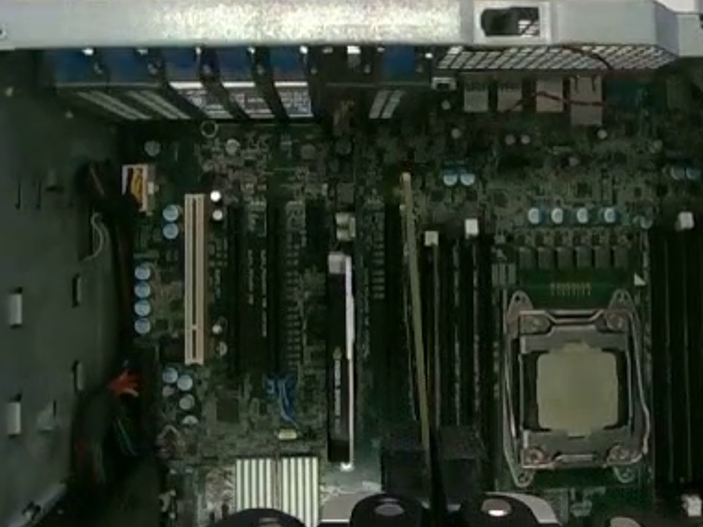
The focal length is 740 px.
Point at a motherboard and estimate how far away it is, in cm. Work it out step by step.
Location: (452, 250)
Edges: (134, 322), (651, 293)
Size in pixels = sqrt((651 - 134)**2 + (322 - 293)**2) = 518 px
True size ~ 27.4 cm
Distance from the camera = focal length * true size / size in pixels = 740 * 27.4 / 518 = 39.1 cm
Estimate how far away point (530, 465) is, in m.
0.38
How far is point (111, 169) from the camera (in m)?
0.36
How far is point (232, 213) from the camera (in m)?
0.38
